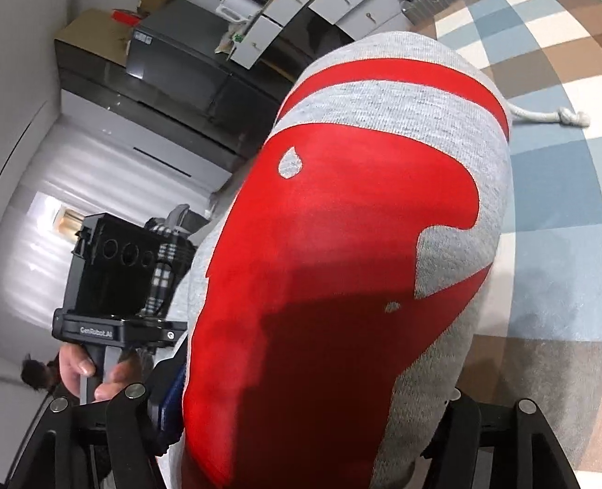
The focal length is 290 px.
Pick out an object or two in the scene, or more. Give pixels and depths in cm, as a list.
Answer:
- hoodie [333, 284]: 5.9 cm

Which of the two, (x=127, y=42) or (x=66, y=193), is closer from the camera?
(x=127, y=42)

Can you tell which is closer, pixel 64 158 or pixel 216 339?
pixel 216 339

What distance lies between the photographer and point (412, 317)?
0.057 meters

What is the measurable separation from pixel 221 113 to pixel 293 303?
2274 mm

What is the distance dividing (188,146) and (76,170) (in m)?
1.475

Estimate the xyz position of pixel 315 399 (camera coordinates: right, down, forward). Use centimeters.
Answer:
(0.3, 3.3, 5.5)

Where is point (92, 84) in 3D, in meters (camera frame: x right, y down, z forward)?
(-1.865, -1.491, 1.789)

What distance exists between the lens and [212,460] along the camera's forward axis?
57 mm

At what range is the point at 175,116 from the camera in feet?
7.031

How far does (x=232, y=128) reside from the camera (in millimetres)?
2146

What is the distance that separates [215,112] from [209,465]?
7.595ft

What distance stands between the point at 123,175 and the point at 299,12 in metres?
2.648

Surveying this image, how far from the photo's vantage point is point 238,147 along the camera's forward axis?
2.414 m

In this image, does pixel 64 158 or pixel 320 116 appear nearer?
pixel 320 116

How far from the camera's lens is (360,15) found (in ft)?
3.384

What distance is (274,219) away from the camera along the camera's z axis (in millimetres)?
67

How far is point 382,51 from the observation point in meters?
0.075
